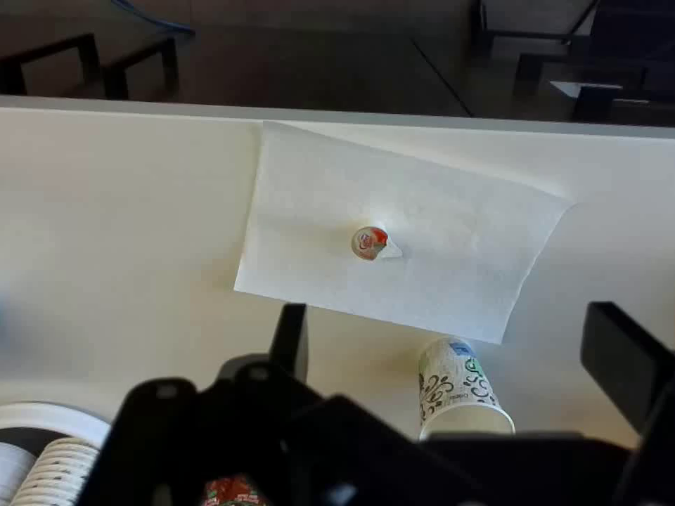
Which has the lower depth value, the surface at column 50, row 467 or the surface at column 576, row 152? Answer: The surface at column 576, row 152 is nearer.
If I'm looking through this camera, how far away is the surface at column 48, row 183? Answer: Looks like 0.465 meters.
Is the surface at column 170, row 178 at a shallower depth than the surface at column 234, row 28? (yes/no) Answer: yes
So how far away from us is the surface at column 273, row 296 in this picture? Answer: I'd estimate 0.521 meters.
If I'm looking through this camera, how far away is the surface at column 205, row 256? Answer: Maybe 0.504 meters.
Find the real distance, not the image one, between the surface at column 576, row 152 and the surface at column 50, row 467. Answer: The distance is about 0.604 meters.
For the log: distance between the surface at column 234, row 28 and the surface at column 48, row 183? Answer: ~0.856 meters
